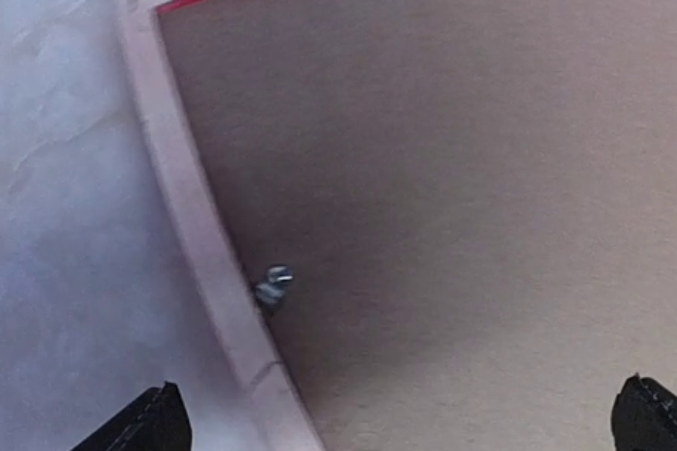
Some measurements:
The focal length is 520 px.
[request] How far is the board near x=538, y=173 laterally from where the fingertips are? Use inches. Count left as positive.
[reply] -2.5
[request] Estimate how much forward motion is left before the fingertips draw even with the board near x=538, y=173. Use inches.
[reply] 5.3
